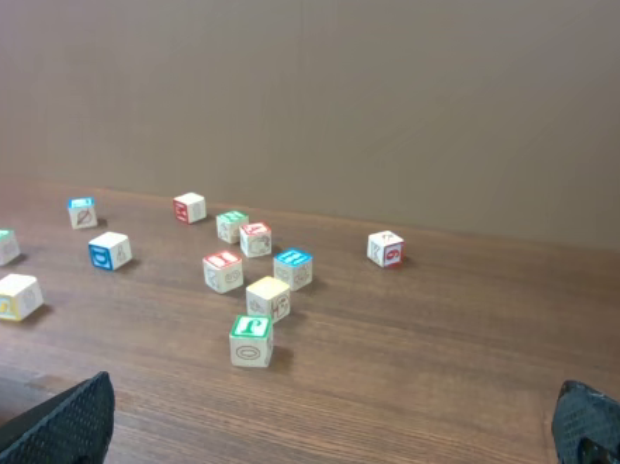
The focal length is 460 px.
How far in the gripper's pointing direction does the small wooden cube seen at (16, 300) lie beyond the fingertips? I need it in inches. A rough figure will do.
11 inches
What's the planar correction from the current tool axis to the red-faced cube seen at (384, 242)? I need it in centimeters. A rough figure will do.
5 centimeters to the right and 15 centimeters down
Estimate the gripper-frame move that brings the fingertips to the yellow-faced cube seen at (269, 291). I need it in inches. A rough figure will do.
2 inches to the left, 6 inches down and 11 inches forward
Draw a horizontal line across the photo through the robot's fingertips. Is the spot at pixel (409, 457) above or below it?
below
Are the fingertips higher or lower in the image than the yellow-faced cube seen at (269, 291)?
lower
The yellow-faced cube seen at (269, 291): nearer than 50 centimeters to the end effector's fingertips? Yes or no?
yes
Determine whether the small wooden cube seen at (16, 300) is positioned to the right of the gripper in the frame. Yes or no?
no
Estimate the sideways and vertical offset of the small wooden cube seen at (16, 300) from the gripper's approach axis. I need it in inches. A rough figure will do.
11 inches to the left and 6 inches down
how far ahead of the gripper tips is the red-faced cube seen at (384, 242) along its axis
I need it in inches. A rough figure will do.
16 inches
